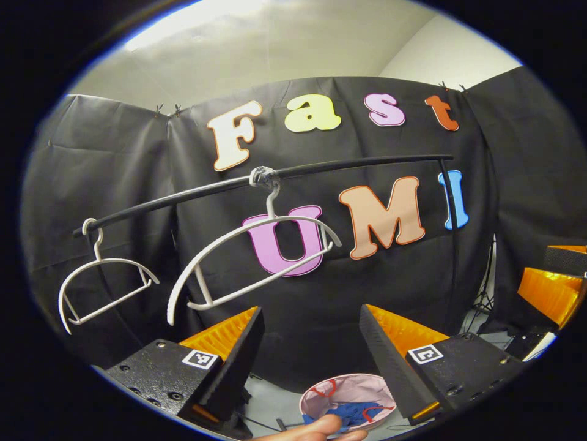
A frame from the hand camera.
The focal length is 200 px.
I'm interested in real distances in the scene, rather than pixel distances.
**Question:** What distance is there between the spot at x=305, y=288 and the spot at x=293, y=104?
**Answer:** ~74.6 centimeters

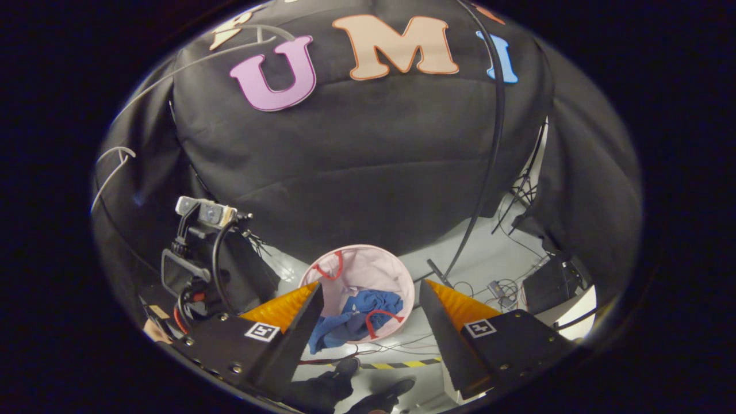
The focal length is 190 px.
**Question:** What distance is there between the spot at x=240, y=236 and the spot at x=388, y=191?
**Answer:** ~73.7 centimeters

